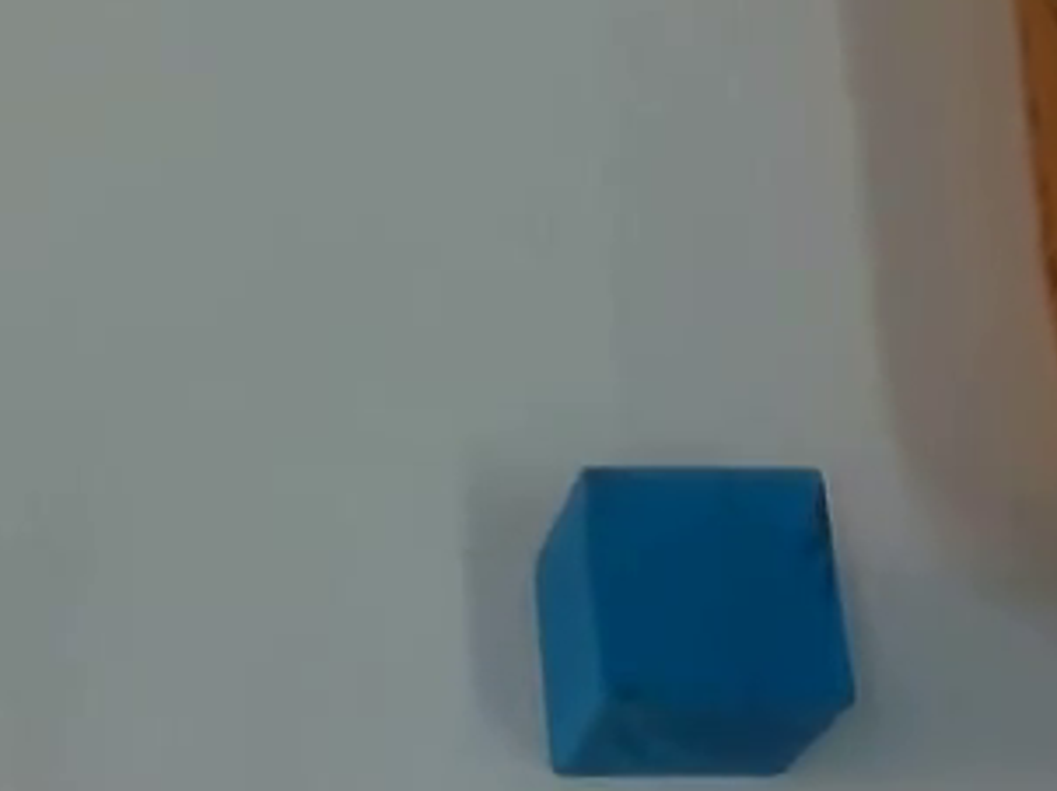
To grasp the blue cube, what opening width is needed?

0.063 metres

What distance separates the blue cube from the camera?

0.410 metres

